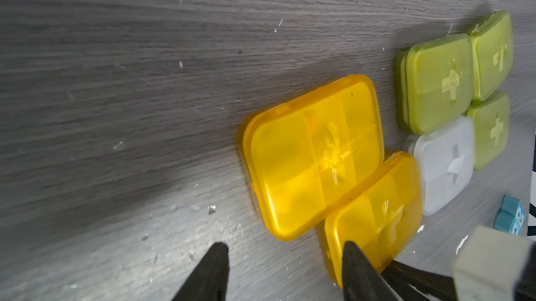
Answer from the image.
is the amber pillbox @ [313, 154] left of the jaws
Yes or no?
no

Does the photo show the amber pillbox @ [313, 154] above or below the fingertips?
above

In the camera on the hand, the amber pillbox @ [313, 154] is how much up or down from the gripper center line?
1.0 cm up

